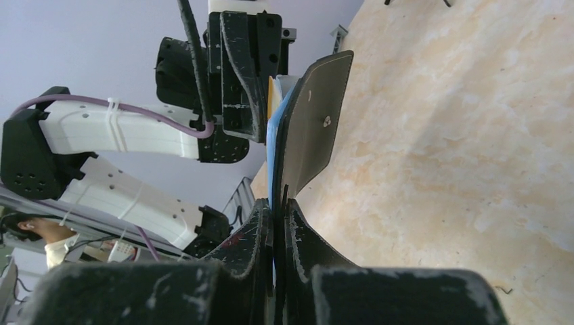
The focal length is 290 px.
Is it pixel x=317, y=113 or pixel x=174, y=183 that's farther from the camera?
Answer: pixel x=174, y=183
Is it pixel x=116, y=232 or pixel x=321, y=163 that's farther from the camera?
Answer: pixel x=116, y=232
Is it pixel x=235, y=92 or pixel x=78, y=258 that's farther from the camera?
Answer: pixel x=78, y=258
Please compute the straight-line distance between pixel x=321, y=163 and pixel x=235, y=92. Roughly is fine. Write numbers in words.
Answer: one hundred six millimetres
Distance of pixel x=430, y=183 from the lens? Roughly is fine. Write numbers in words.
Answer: three hundred thirty-two millimetres
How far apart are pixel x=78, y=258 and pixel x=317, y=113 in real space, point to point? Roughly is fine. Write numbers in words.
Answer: eight hundred sixty millimetres
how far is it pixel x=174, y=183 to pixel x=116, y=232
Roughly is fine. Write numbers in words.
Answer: one hundred ninety-six millimetres
